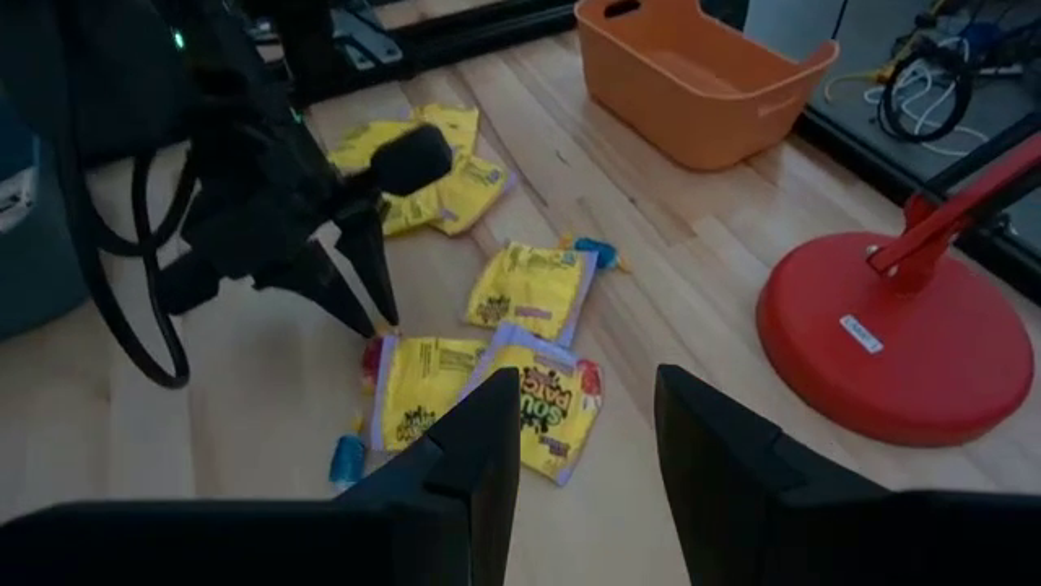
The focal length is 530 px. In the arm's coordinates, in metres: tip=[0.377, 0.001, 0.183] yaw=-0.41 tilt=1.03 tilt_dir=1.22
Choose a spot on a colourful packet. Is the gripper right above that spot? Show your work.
Colourful packet: at (561, 388)
Going straight down, the gripper lands at: (579, 577)
Offset right in the image ≈ -0.005 m
Offset up in the image ≈ 0.099 m
Image right, in the arm's axes = (cos(yaw), sin(yaw)) = (cos(-0.41), sin(-0.41)) = (0.917, -0.399)
Image up, in the arm's axes = (-sin(yaw), cos(yaw)) = (0.399, 0.917)
Move = offset right * image right + offset up * image up = -0.005 * (0.917, -0.399) + 0.099 * (0.399, 0.917) = (0.035, 0.093) m
Target = tip + move = (0.377, 0.001) + (0.035, 0.093) = (0.412, 0.094) m
Distance to move = sqrt(0.035^2 + 0.093^2) = 0.099 m
Lined up (within 0.02 m)? 0.099 >= 0.02, so no
